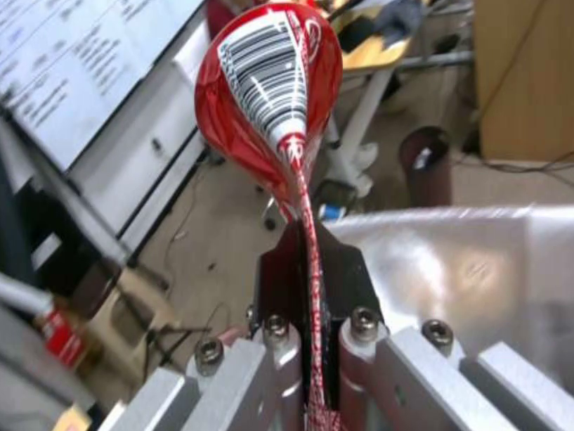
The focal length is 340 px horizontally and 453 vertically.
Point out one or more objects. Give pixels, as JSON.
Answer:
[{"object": "crushed red can", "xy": [268, 93]}]

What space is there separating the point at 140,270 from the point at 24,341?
0.76 metres

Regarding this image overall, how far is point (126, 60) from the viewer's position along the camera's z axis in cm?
216.4

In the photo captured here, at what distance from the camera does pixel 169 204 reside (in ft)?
8.99

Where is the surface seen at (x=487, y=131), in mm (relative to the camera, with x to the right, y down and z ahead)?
(926, -290, 1599)

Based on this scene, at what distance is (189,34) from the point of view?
246.2 centimetres

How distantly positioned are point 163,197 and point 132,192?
0.25 meters

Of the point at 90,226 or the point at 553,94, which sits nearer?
the point at 553,94

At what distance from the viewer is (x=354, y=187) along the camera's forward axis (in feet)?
5.96

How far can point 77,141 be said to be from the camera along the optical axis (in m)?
2.03

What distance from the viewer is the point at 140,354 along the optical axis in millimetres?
1881

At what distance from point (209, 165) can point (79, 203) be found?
3.295ft

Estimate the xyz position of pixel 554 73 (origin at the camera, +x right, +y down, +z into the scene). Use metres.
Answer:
(1.033, -0.411, 1.344)

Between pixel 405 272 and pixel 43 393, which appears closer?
pixel 405 272

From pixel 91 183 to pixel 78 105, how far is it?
17.47 inches

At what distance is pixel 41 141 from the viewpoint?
189.9cm

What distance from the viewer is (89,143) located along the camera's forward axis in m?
2.09

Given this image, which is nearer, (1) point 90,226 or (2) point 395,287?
(2) point 395,287
